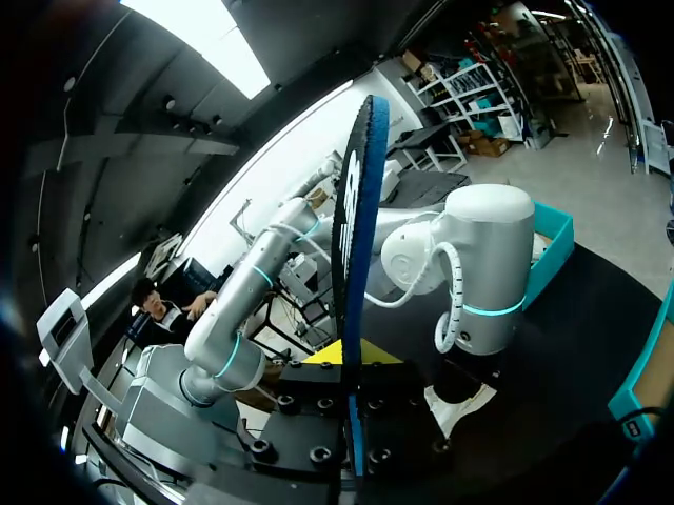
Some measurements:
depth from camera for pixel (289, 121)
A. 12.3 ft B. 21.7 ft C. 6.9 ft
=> A
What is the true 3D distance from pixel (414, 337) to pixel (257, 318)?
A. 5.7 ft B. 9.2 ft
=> A
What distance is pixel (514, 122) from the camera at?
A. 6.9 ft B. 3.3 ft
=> A
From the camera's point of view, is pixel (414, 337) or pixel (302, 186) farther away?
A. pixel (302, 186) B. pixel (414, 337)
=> A
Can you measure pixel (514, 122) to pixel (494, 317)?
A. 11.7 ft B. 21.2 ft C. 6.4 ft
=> A
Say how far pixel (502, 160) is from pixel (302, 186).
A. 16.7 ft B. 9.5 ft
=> B
